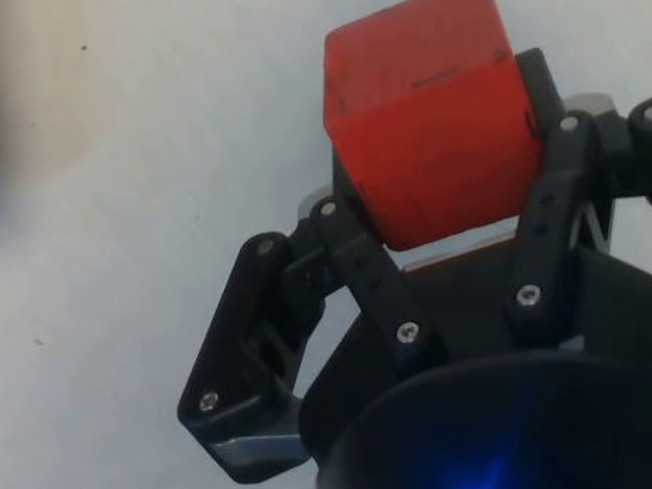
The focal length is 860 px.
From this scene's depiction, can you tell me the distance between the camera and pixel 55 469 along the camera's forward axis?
0.543 metres

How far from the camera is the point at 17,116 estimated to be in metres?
0.401

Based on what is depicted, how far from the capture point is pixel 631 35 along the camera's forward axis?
1.228 feet

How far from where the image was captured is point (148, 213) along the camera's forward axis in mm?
431

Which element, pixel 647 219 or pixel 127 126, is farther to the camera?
pixel 647 219

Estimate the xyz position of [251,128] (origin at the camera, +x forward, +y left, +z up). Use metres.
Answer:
(0.403, 0.035, 0.054)

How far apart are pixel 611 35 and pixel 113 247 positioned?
0.261m

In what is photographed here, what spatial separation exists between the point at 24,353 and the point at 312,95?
0.745ft

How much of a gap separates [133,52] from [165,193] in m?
0.073

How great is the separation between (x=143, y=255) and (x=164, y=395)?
10.1 centimetres

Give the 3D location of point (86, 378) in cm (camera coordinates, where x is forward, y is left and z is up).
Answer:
(49.7, 13.7, -7.7)

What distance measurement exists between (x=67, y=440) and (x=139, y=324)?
10.7cm

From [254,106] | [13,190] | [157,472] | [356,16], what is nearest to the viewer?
[356,16]

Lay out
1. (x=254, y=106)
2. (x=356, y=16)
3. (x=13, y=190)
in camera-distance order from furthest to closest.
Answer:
(x=13, y=190), (x=254, y=106), (x=356, y=16)

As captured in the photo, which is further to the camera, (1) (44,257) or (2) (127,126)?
(1) (44,257)

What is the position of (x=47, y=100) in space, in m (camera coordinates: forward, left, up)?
(0.397, 0.127, 0.066)

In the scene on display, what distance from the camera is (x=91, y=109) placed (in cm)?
39.8

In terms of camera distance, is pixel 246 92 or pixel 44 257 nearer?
pixel 246 92

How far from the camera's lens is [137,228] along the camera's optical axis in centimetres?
43.6

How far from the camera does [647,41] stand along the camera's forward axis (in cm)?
37.5

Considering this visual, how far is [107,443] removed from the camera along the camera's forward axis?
52.8 cm

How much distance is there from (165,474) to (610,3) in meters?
0.377

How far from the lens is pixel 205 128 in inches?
15.88
